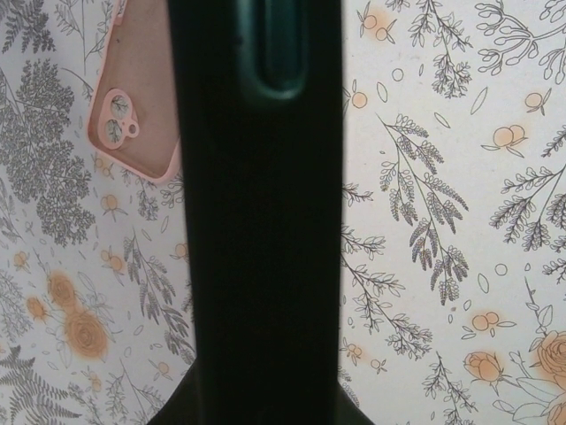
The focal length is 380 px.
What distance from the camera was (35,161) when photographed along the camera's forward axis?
289 millimetres

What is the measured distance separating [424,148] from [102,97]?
21.4 centimetres

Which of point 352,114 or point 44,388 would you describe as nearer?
point 352,114

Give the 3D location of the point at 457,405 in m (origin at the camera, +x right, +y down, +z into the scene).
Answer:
(0.101, 0.112, 0.231)

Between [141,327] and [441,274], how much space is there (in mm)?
217

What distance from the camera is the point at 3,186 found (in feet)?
0.999

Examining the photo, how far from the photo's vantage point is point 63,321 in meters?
0.313

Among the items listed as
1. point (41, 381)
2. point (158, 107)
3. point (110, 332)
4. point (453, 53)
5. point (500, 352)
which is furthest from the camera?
point (41, 381)

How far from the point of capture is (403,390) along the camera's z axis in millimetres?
239

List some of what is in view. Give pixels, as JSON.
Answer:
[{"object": "black matte phone case", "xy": [255, 221]}]

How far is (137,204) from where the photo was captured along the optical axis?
0.881ft

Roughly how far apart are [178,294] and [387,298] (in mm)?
144

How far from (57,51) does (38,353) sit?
0.858 ft

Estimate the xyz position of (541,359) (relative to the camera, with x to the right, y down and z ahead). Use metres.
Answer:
(0.137, 0.078, 0.214)

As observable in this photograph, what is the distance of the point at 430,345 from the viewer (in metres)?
0.229

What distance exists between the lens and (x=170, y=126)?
0.807ft

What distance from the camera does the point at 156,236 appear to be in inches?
10.59

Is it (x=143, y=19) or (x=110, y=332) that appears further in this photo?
(x=110, y=332)
